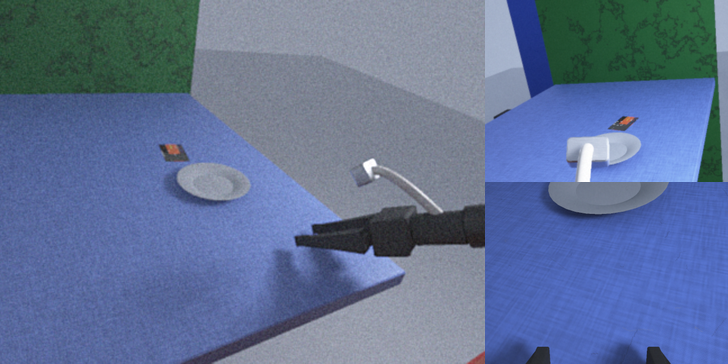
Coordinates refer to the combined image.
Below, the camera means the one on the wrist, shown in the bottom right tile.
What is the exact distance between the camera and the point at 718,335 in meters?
0.148

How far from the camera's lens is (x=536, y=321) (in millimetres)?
165

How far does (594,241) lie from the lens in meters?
0.218

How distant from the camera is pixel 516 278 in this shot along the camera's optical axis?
0.194m

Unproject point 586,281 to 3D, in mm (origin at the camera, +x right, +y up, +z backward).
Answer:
(-17, -7, -186)

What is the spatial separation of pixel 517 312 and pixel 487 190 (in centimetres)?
22.6

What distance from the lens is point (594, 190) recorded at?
0.901 feet

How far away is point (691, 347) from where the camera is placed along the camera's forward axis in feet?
0.472

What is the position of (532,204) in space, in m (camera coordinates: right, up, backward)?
(-0.093, 0.085, -0.273)

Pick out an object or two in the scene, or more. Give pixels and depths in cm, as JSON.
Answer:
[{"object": "plate", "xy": [608, 183], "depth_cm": 28.2}]

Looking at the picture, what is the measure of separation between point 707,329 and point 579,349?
0.286 feet

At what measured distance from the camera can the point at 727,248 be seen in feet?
0.648

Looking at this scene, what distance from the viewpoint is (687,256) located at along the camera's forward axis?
195 millimetres

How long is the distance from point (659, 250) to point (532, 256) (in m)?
0.120
